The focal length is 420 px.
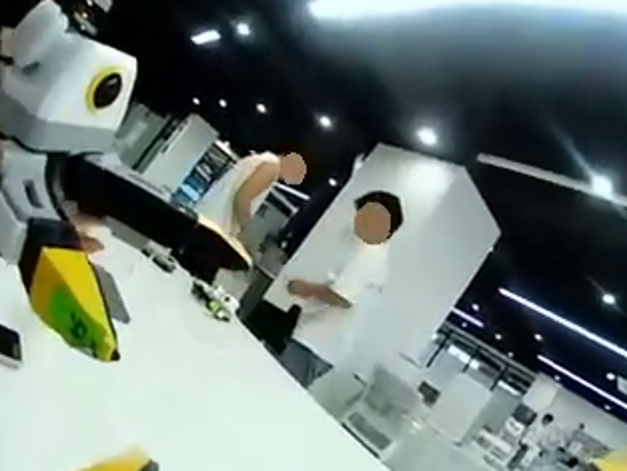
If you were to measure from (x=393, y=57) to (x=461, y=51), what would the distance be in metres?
0.65

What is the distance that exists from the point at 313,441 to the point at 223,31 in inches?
170.31

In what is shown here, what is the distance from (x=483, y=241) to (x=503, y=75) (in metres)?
1.57

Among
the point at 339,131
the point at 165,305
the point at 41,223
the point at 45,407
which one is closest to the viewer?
the point at 41,223

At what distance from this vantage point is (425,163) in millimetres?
3427

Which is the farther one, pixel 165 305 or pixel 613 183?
pixel 613 183

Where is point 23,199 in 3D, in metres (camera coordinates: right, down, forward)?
(-0.140, -0.019, 0.167)

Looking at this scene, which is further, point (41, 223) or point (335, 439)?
point (335, 439)

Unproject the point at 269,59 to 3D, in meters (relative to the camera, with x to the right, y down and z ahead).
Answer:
(-0.495, -1.835, 4.125)

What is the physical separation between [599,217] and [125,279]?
3.42 meters

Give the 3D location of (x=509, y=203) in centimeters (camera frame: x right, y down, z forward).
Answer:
(182.4, -31.9, 364.1)

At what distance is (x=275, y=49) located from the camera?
3924 millimetres

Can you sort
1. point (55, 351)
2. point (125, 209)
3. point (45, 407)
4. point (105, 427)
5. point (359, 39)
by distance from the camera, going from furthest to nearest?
point (359, 39) → point (55, 351) → point (105, 427) → point (45, 407) → point (125, 209)

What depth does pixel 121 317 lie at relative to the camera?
2.781ft

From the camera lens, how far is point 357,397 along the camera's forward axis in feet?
9.00

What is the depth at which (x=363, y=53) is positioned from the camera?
3.26 m

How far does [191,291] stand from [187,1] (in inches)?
150.06

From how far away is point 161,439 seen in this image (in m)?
0.53

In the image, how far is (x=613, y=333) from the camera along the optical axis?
3.93m

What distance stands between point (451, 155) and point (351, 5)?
1.64 metres

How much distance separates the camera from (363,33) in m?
3.05

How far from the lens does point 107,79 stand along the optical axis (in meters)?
0.21

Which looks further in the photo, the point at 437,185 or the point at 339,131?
the point at 339,131
